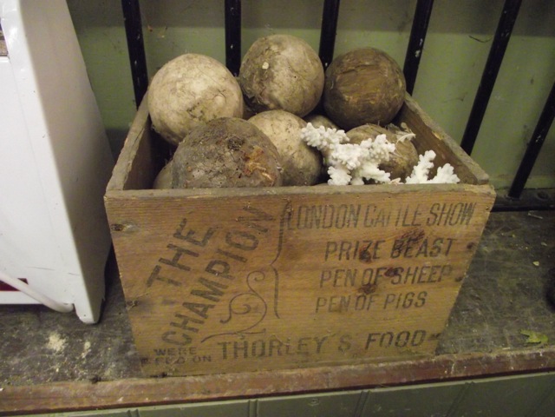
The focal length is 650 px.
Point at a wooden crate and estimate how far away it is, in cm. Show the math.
Pixel: (290, 263)
Edges: (120, 274), (474, 250)
Span in the image = √((474 - 120)² + (274 - 250)²) = 355 px
Real span ≈ 40.6 cm
Distance from the camera = focal length · real span / span in the image = 650 · 40.6 / 355 = 74.3 cm
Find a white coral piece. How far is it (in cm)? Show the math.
Pixel: (368, 157)
Edges: (301, 136), (459, 180)
Span in the image = √((459 - 301)² + (180 - 136)²) = 164 px
Real span ≈ 20.0 cm
Distance from the camera = focal length · real span / span in the image = 650 · 20.0 / 164 = 79.3 cm
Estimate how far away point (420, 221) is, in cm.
73.0
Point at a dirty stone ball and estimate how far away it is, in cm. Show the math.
Pixel: (192, 95)
Edges: (149, 112), (234, 77)
Span in the image = √((234 - 149)² + (112 - 77)²) = 92 px
Real span ≈ 11.2 cm
Distance from the camera = focal length · real span / span in the image = 650 · 11.2 / 92 = 79.1 cm
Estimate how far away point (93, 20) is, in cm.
95.4
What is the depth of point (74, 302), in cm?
85.9
